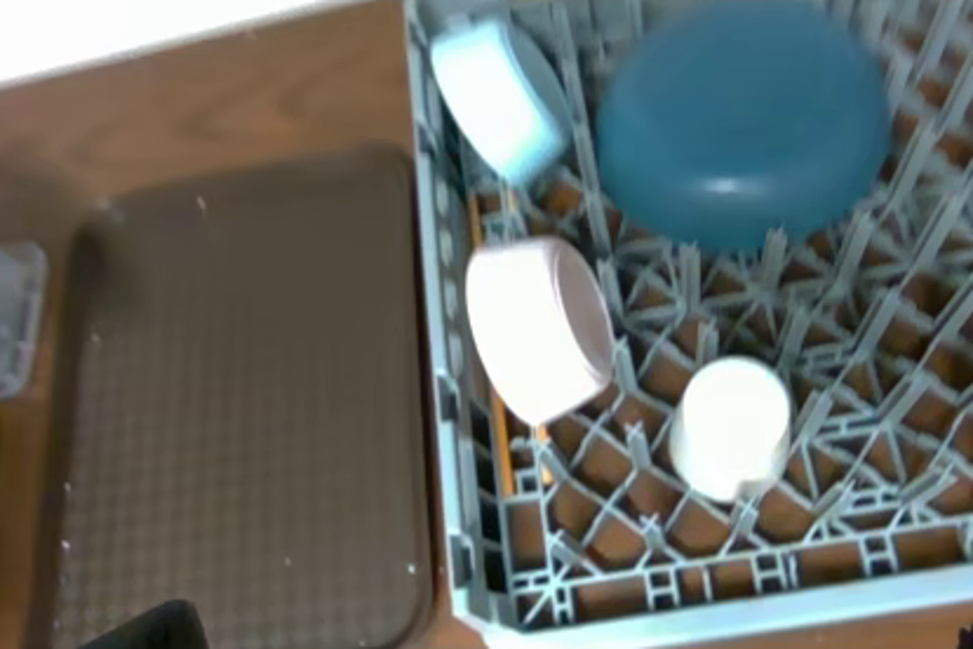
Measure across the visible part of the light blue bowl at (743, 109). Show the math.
Real size ≈ 18.1 cm
Edges: (599, 160), (882, 89)
Apparent size = sqrt((882 - 599)^2 + (160 - 89)^2) = 292 px
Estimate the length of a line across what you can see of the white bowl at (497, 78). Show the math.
Real size ≈ 10.4 cm
Edges: (459, 28), (549, 163)
Apparent size = sqrt((549 - 459)^2 + (163 - 28)^2) = 162 px
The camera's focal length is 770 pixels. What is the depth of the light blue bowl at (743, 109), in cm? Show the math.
Depth = focal length * real size / apparent size = 770 * 18.1 / 292 = 47.7 cm
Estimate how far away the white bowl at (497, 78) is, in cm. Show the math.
Depth = focal length * real size / apparent size = 770 * 10.4 / 162 = 49.4 cm
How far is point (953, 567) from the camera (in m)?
0.449
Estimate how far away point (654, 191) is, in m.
0.484
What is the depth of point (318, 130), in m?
0.656
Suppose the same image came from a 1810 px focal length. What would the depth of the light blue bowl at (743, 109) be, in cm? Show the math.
Depth = focal length * real size / apparent size = 1810 * 18.1 / 292 = 112.2 cm
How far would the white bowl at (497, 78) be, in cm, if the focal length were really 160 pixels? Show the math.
Depth = focal length * real size / apparent size = 160 * 10.4 / 162 = 10.3 cm
